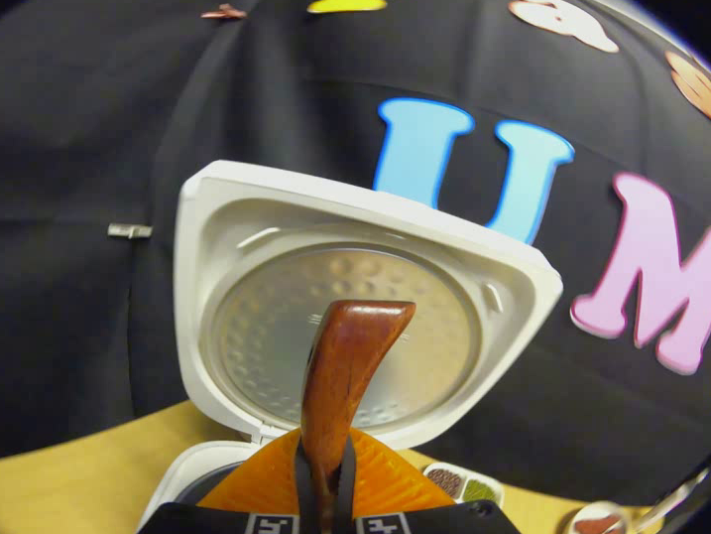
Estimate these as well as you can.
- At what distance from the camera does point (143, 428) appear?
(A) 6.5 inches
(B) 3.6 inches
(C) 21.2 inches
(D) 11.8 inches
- D
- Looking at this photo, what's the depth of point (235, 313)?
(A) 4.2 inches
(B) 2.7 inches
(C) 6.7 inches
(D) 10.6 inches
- C
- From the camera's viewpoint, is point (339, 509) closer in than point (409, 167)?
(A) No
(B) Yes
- B
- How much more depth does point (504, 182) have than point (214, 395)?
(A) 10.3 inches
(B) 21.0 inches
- A
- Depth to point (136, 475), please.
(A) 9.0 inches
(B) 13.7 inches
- A
